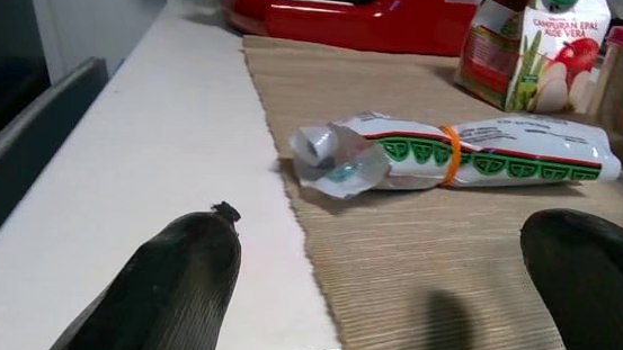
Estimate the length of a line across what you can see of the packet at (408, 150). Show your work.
Real size ≈ 14.1 cm
Endpoints: (294, 159), (607, 137)
Apparent size = √((607 - 294)² + (159 - 137)²) = 314 px
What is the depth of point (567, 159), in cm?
19.3
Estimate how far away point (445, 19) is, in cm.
44.8
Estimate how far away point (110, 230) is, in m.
0.150
